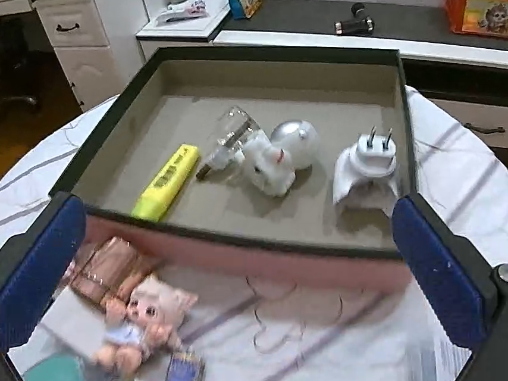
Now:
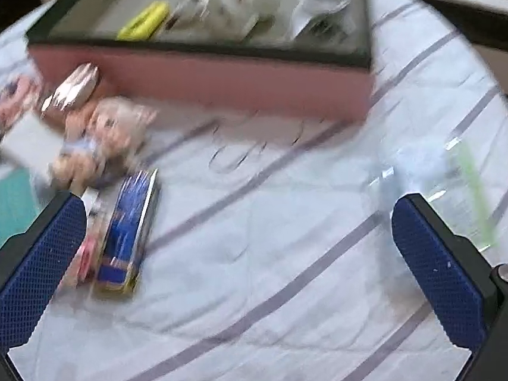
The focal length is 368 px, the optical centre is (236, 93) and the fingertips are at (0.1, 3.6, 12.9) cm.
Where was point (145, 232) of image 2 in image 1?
out of view
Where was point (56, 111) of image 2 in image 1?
[93, 289]
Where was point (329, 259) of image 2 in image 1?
out of view
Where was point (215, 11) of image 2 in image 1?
[250, 168]
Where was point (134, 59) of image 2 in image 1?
[169, 240]
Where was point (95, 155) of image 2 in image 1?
[140, 347]
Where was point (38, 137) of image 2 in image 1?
[80, 318]
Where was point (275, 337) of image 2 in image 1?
out of view
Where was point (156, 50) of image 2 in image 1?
[192, 236]
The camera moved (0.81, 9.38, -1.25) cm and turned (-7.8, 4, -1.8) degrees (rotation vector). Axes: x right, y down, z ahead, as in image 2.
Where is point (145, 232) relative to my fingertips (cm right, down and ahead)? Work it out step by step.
In image 1: out of view, so can't triangulate
Estimated depth: about 20.2 cm
Right of the camera: about -5.4 cm
Down from the camera: about 8.2 cm
Offset = (right, down, depth) - fingertips = (-5.4, 8.2, 20.2) - (0.1, 3.6, 12.9) = (-5.5, 4.6, 7.3) cm
If I closed now, would that point be between the fingertips? no
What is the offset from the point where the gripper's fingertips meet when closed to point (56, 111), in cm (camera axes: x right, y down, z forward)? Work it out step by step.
In image 1: (93, 289)
Lens distortion: too large to triangulate
Estimated depth: about 24.0 cm
Right of the camera: about -12.9 cm
Down from the camera: about 1.3 cm
Offset = (right, down, depth) - fingertips = (-12.9, 1.3, 24.0) - (0.1, 3.6, 12.9) = (-13.0, -2.3, 11.1) cm
If I closed now, would that point be between the fingertips? no
